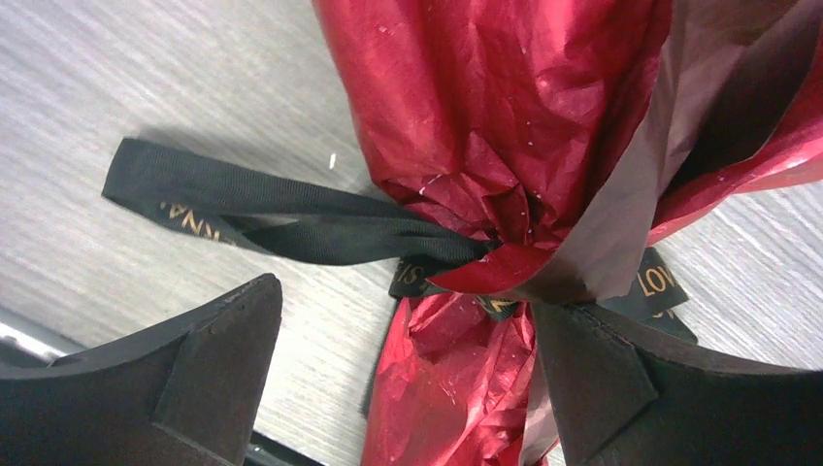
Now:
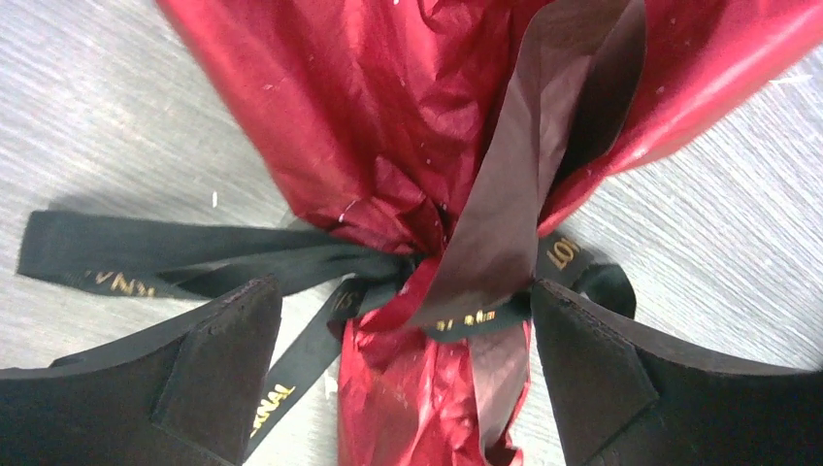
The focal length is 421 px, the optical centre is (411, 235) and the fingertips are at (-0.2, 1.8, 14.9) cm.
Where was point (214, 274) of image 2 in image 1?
[279, 229]
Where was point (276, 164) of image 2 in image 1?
[368, 119]
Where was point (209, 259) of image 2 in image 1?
[279, 212]
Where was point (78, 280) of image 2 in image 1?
[153, 211]
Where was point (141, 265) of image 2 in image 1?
[213, 206]
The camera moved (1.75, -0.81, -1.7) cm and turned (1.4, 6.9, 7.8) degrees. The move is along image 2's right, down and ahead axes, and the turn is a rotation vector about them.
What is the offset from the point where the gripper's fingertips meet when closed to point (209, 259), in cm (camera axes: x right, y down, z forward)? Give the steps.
In image 1: (279, 212)
Lens distortion: too large to triangulate
Depth by eye: about 18.8 cm
Right of the camera = (x - centre x) * depth / focal length = (209 - 411) * 18.8 / 421 = -9.0 cm
Down from the camera = (y - centre y) * depth / focal length = (259 - 235) * 18.8 / 421 = 1.1 cm
From the fingertips = (right, down, depth) - fingertips = (-9.0, 1.1, 18.8) - (-0.2, 1.8, 14.9) = (-8.8, -0.7, 3.9) cm
If I closed now, would that point be between the fingertips? no
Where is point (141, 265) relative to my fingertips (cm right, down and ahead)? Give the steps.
In image 1: (213, 206)
Lens distortion: small
Corrected for the turn = (213, 206) rotated by (-1.4, -6.9, -7.8) degrees = (146, 247)
Disparity in y = 247 - 265 = -18 px
Pixels from centre = 247 - 235 = 12 px
Depth = (focal length * move down - pixels from centre * move ahead) / disparity = (421 * (-0.81) - 12 * (-1.7)) / (-18) = (-341.01 - (-20.4)) / (-18) = -320.61 / (-18) = 17.8 cm
Right of the camera: about -11.6 cm
Down from the camera: about 1.3 cm
From the fingertips = (right, down, depth) - fingertips = (-11.6, 1.3, 17.8) - (-0.2, 1.8, 14.9) = (-11.4, -0.5, 2.9) cm
If I closed now, would that point be between the fingertips? no
